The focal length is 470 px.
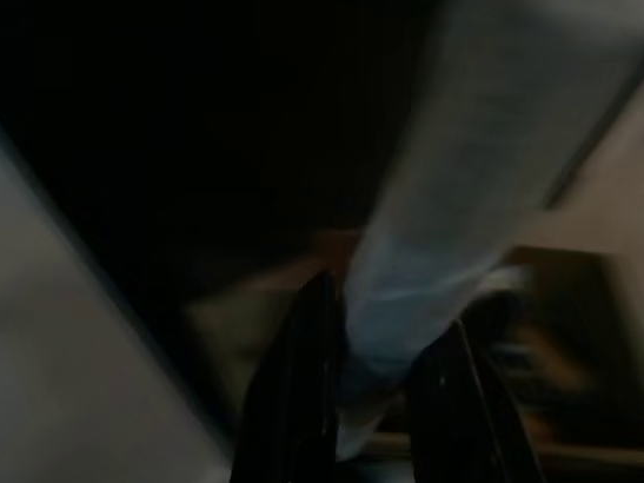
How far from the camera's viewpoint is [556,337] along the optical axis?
0.823 metres

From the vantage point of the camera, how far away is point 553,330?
82.7cm

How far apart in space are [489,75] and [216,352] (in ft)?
2.695

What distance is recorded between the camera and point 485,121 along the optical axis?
0.225 ft

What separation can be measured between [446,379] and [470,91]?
0.141 feet

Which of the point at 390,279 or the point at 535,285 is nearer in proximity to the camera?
the point at 390,279

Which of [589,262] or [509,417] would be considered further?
[589,262]

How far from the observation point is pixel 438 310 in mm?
71

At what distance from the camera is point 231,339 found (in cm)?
84.0

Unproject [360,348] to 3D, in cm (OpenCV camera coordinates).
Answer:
(0.6, 1.8, 7.8)

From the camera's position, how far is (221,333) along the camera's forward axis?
848 millimetres

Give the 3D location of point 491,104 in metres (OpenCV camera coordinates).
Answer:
(0.024, -0.019, 0.067)

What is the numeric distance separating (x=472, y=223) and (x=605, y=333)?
0.876m

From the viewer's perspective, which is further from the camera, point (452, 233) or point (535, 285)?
point (535, 285)

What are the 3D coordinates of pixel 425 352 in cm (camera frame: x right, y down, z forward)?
(1.7, 1.8, 7.7)

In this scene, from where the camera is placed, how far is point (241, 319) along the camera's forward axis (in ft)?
2.809

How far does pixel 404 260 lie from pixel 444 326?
0.018m

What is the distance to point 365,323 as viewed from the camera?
7.5 cm

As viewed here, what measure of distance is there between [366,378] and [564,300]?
2.873 feet

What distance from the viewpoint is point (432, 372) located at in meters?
0.075
